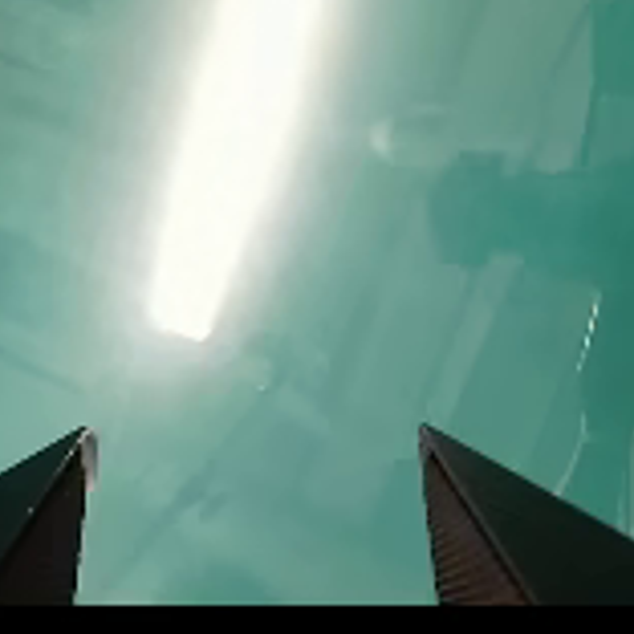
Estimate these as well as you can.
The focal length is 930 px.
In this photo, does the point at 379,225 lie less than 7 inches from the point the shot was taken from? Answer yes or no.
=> no
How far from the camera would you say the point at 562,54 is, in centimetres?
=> Estimated at 26.4 centimetres.
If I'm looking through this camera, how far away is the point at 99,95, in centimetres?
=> It's roughly 29.9 centimetres from the lens.
